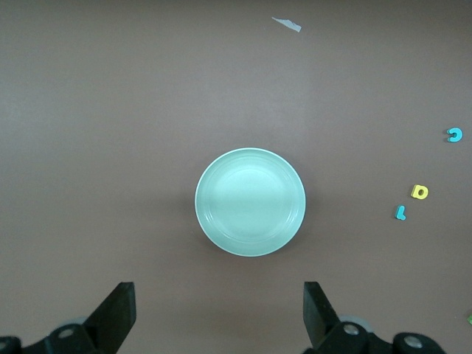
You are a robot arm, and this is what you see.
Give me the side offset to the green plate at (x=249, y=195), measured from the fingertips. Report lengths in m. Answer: About 0.031 m right.
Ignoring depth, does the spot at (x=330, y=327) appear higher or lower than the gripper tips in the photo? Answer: The spot at (x=330, y=327) is lower in the photo.
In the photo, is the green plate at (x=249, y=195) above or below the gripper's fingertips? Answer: In the photo, the green plate at (x=249, y=195) is above the gripper's fingertips.
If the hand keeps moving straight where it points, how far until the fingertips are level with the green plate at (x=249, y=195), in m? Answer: Roughly 0.366 m ahead of the tips.
